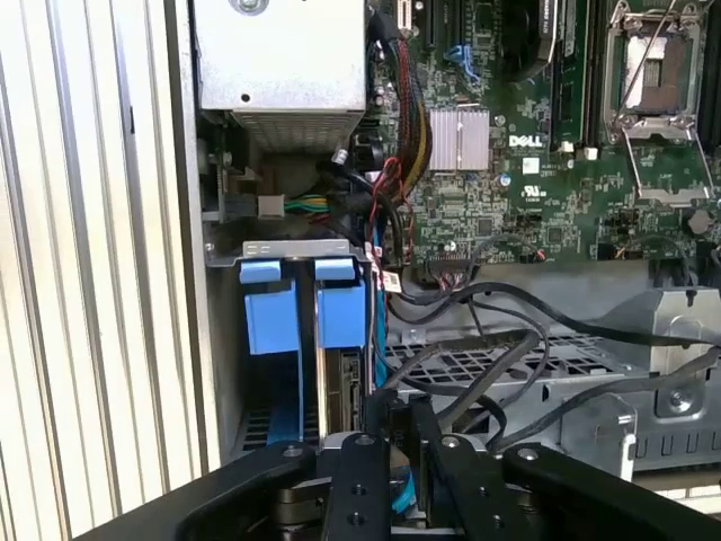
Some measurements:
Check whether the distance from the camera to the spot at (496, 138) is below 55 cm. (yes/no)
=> yes
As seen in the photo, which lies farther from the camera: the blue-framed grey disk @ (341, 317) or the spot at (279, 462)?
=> blue-framed grey disk @ (341, 317)
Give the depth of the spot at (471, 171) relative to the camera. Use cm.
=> 33.1
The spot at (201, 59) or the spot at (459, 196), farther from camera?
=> spot at (459, 196)
